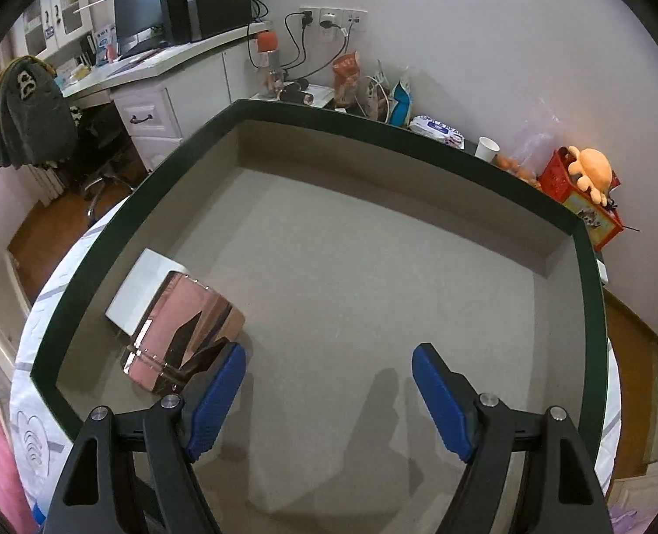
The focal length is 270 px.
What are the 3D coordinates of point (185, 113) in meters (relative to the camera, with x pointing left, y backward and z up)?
(0.419, -0.620, 0.457)

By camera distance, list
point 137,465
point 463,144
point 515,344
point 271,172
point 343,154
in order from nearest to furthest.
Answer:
1. point 137,465
2. point 515,344
3. point 343,154
4. point 271,172
5. point 463,144

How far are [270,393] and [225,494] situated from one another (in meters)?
0.06

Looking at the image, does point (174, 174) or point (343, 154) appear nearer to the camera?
point (174, 174)

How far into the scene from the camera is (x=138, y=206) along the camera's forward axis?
126mm

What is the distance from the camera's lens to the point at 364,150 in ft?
0.56

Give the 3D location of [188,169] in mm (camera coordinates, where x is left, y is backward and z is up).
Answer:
(93, -154, 66)

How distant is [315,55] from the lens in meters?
0.77

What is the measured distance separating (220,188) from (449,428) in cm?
20.6

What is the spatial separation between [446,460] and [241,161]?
254mm

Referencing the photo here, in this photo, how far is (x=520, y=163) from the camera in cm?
69.7

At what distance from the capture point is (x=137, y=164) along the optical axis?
49.90 inches

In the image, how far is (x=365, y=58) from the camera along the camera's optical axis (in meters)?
0.72

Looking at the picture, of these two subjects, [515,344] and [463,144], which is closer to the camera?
[515,344]

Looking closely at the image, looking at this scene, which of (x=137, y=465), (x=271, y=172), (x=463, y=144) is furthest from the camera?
(x=463, y=144)

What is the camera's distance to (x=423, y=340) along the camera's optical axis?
14.2 centimetres

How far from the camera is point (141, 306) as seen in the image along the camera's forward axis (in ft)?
0.39

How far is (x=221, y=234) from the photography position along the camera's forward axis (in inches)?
6.75

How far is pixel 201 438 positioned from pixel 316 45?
3.557 ft

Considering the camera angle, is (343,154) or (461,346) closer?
(461,346)

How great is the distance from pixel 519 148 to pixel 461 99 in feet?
0.84

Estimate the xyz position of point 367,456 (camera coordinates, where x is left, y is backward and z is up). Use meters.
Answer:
(-0.019, -0.109, -0.094)

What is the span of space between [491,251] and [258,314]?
0.17 meters
